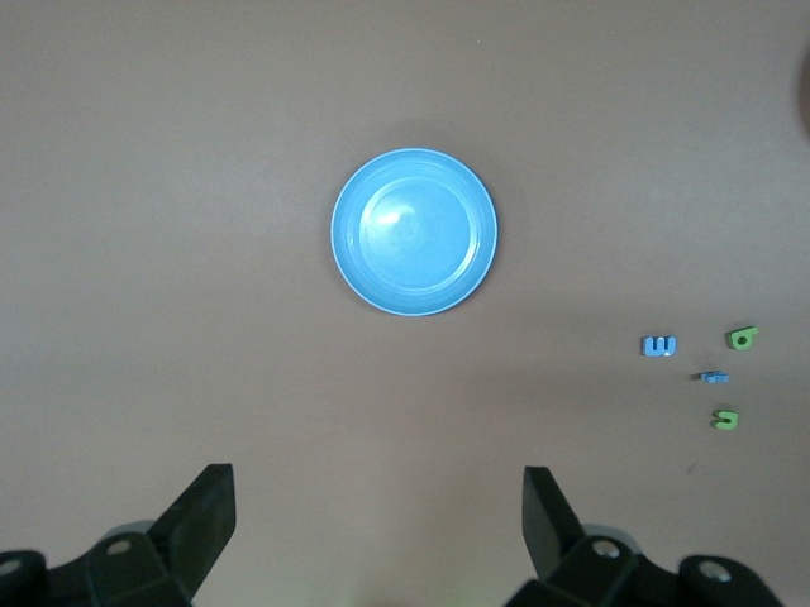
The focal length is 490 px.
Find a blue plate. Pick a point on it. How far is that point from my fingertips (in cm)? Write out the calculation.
Where the fingertips would meet: pixel (378, 494), depth ≈ 16.4 cm
Blue plate: pixel (414, 224), depth ≈ 60.6 cm
Forward = object depth − fingertip depth = 60.6 − 16.4 = 44.2 cm
Right of the fingertips ≈ 1.7 cm
Down from the fingertips ≈ -16.6 cm
Straight-line distance = √(forward² + right² + down²) = √(44.2² + 1.7² + (-16.6)²) = 47.2 cm
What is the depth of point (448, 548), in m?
0.664
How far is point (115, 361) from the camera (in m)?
0.651
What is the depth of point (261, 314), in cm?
63.5
